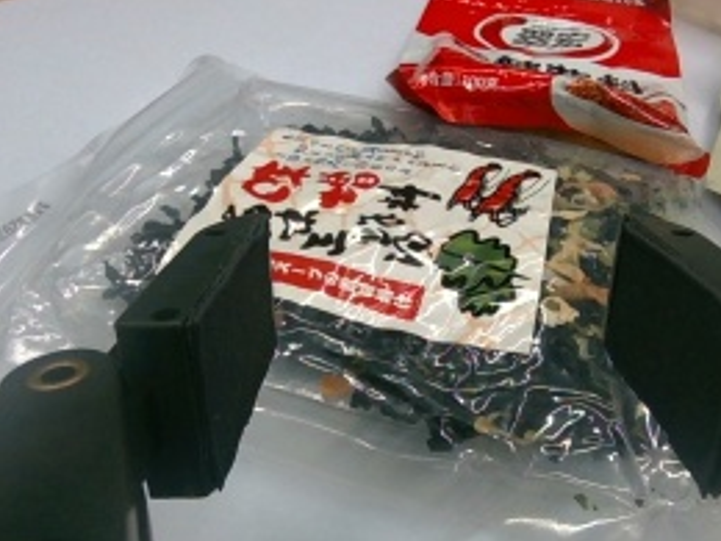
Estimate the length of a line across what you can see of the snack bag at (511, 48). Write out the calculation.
Real size ~ 15.6 cm
Opposite edges: (416, 27), (679, 85)
Apparent size = sqrt((679 - 416)**2 + (85 - 27)**2) = 269 px
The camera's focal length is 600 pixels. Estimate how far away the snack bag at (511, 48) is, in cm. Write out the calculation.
Distance = focal length * real size / apparent size = 600 * 15.6 / 269 = 34.8 cm
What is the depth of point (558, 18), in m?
0.386
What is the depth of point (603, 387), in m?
0.173
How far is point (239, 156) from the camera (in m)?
0.247
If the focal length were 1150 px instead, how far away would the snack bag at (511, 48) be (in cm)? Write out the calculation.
Distance = focal length * real size / apparent size = 1150 * 15.6 / 269 = 66.7 cm
